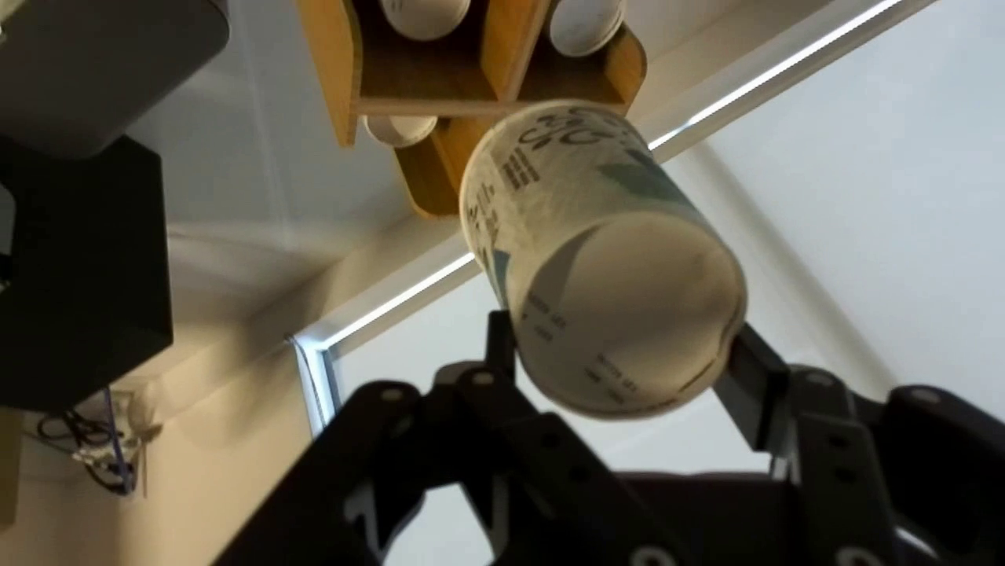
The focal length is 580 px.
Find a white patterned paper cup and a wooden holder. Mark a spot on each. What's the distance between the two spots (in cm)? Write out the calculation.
White patterned paper cup: at (608, 264), depth ≈ 13.7 cm
Wooden holder: at (465, 77), depth ≈ 41.1 cm
Difference across the image ≈ 15.3 cm
Depth difference = 41.1 - 13.7 = 27.4 cm
Straight-line distance = sqrt(difference across the image^2 + depth difference^2) = sqrt(15.3^2 + 27.4^2) = 31.4 cm
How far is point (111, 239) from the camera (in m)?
0.676
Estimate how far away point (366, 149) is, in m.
1.020
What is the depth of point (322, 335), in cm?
125.8
